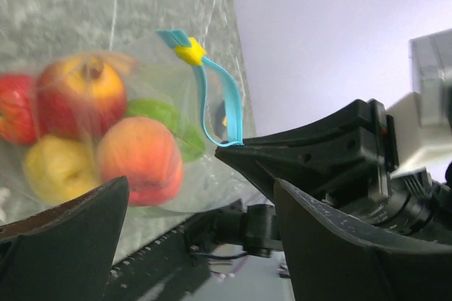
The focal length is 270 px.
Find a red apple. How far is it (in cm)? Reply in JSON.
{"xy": [6, 116], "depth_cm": 24.0}
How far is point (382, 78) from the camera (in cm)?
57.5
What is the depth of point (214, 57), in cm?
60.9
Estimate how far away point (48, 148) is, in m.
0.238
